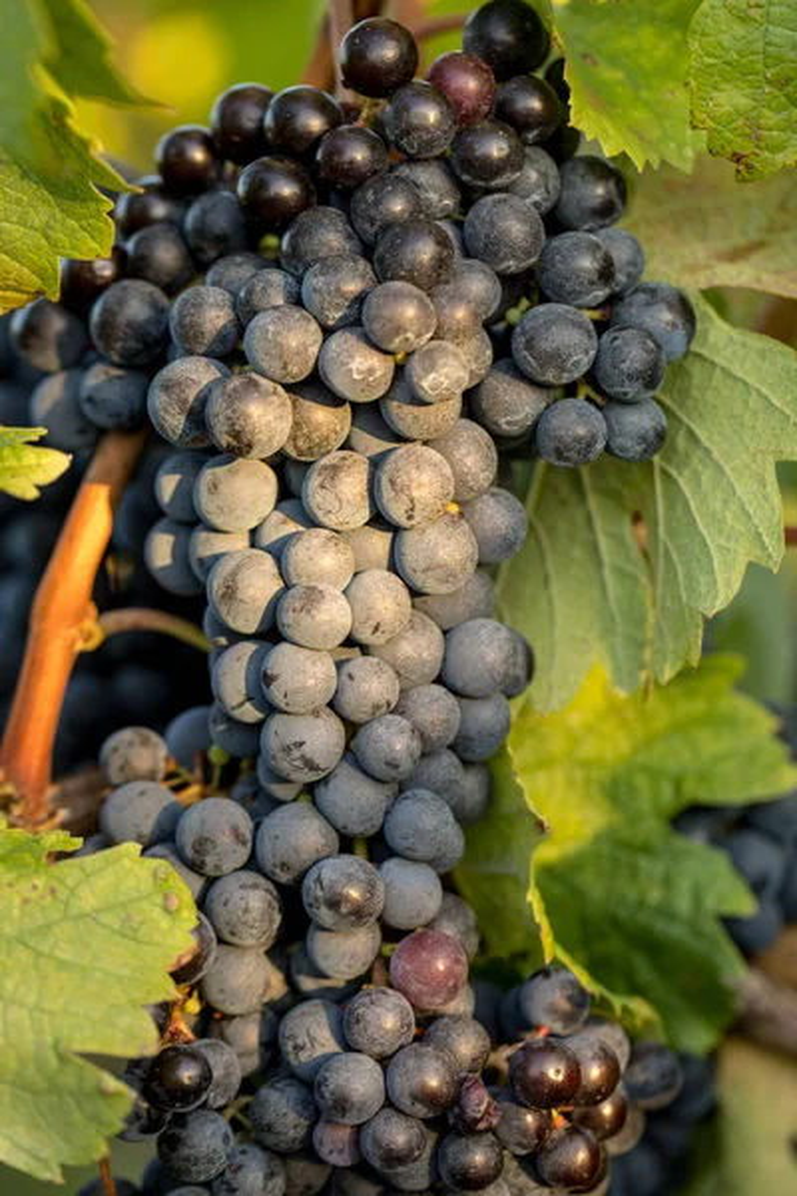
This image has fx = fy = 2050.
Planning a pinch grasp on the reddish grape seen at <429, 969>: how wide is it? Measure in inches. ~0.5 in.
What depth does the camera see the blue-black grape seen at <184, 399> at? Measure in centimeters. ~33.2 cm.
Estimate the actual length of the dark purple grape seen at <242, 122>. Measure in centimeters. ~1.4 cm.
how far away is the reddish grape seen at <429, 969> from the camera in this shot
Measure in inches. ~12.7 in.
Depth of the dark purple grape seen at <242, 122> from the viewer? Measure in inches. ~13.7 in.
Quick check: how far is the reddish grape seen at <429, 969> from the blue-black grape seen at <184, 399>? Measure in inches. ~3.9 in.
